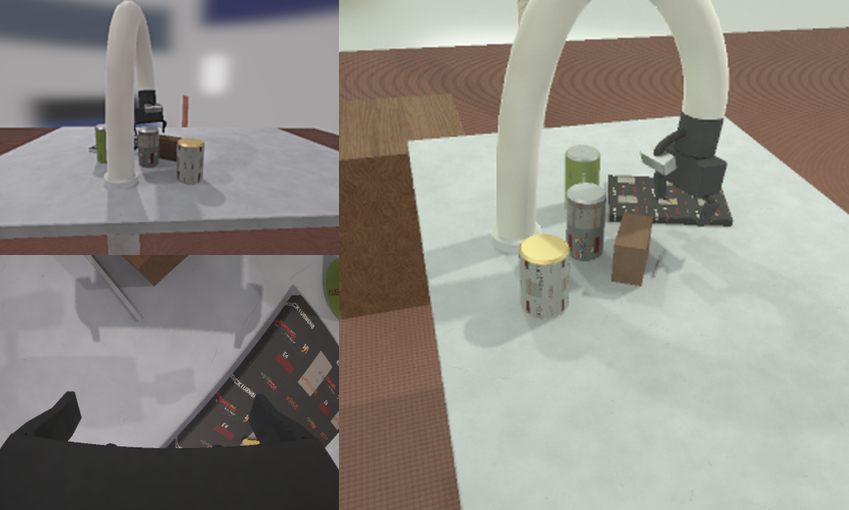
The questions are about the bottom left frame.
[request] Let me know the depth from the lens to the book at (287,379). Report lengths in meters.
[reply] Somewhere near 0.152 meters.
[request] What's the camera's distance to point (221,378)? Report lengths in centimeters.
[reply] About 16.8 centimeters from the camera.
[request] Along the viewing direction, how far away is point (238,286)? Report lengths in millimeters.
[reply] Looks like 139 millimeters.
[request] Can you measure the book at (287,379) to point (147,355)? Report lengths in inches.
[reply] Around 4.8 inches, point to point.
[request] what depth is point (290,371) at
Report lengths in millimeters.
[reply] Around 149 millimeters.
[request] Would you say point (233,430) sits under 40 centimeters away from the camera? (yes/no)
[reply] Yes
